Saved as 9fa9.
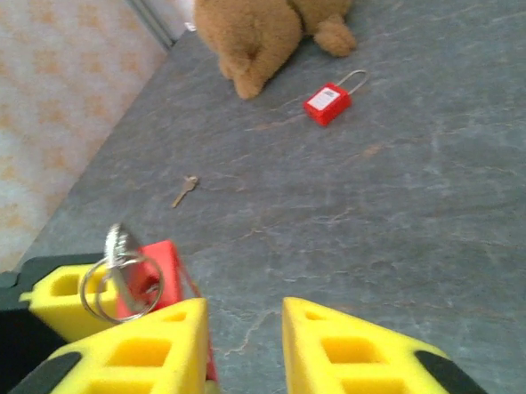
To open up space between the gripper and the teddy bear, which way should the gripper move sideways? Left.
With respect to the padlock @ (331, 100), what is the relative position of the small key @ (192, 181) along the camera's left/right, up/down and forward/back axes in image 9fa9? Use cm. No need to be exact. 18 cm left, 10 cm down, 7 cm forward.
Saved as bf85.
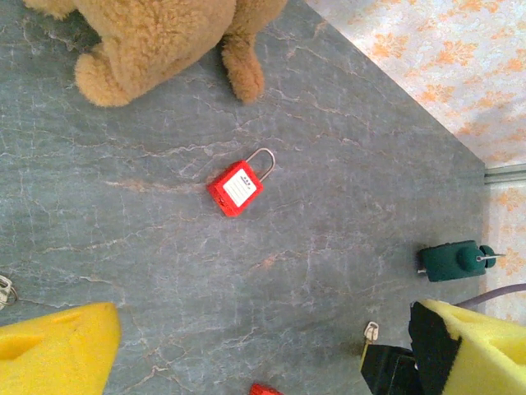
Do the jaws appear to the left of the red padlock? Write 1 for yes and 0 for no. 0
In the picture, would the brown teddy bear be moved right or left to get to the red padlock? Right.
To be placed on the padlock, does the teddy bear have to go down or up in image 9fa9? Down.
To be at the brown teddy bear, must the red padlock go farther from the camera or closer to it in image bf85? Closer.
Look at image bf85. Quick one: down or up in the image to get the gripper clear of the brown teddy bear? Down.
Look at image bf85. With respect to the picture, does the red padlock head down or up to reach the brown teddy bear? Up.
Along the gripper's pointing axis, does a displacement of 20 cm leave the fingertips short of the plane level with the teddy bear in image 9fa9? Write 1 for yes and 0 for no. 1
